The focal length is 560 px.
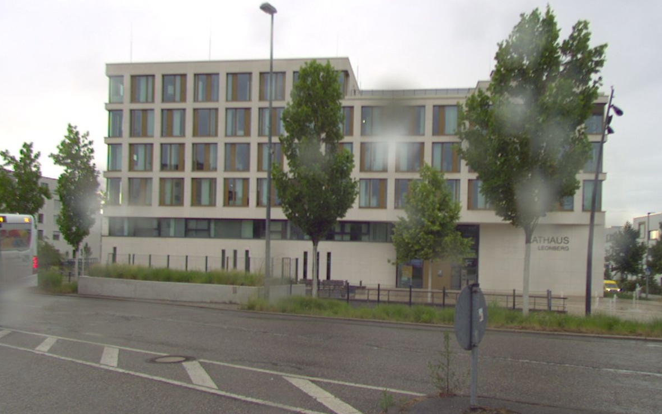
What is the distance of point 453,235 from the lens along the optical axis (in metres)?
29.0

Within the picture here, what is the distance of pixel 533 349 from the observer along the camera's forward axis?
9582 millimetres

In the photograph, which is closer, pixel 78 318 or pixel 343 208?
pixel 78 318

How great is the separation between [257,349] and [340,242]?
43526 mm

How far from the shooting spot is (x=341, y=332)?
12335mm

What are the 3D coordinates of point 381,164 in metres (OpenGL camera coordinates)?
(4.66, 3.77, -52.24)

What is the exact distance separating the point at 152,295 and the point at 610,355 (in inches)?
660

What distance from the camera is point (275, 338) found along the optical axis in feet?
37.4

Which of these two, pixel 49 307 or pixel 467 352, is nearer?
pixel 467 352

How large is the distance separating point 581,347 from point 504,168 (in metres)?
5.46

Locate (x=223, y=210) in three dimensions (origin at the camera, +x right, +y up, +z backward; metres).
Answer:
(-10.23, -0.35, -53.64)

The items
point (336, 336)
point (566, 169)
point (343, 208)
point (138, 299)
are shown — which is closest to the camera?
point (336, 336)

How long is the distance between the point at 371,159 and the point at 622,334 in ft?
135

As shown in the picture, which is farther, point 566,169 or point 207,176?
point 207,176

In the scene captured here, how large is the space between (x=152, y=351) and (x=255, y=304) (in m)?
8.30

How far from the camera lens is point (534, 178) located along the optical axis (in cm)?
1440

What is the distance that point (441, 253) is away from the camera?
1095 inches

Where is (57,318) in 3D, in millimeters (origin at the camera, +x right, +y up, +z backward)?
(-7529, -2997, -15334)

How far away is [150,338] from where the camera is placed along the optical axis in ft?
37.3

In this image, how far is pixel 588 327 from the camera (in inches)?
483

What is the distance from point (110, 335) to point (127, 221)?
46381mm

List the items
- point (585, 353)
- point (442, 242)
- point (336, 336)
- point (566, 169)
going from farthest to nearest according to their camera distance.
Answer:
point (442, 242), point (566, 169), point (336, 336), point (585, 353)

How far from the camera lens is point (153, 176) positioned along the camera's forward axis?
55.0 metres
